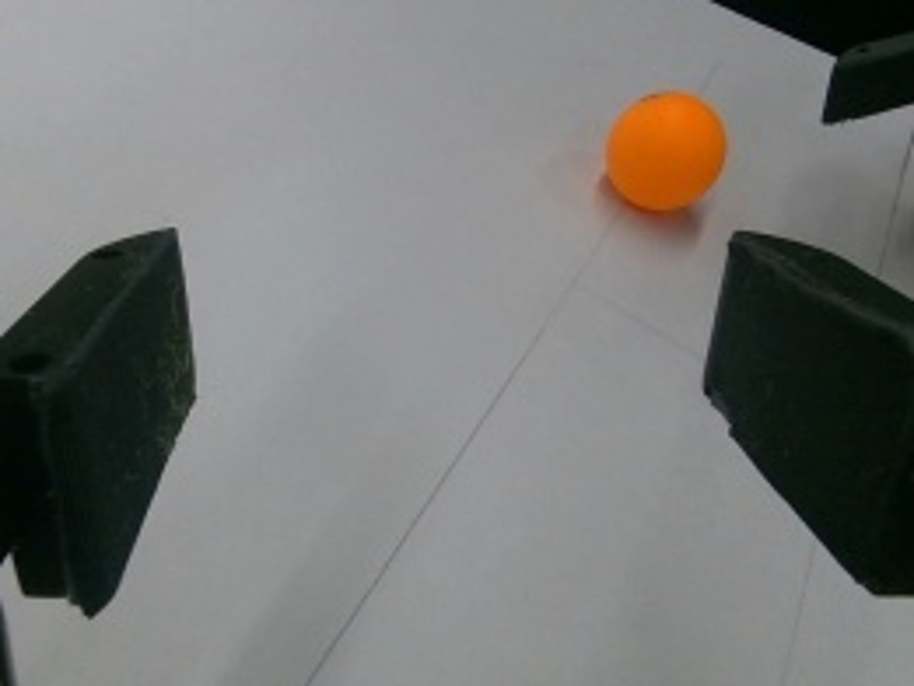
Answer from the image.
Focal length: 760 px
**Confirm or deny: the orange ball @ (667, 138) is wider than 20 millimetres. True or false?**
True.

**Along the viewing direction, how far away is the orange ball @ (667, 138) in mm? Tell me briefly.**
Roughly 251 millimetres from the viewpoint.

